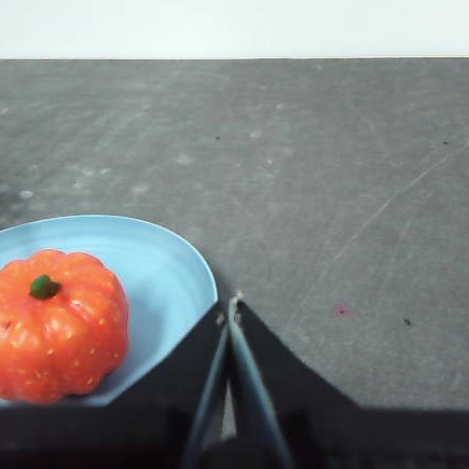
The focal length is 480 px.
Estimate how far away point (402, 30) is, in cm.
68.5
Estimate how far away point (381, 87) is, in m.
0.600
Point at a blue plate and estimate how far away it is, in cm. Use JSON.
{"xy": [151, 259], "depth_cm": 33.0}
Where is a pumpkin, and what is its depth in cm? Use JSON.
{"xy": [43, 325], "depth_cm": 22.0}
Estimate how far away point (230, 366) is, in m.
0.115
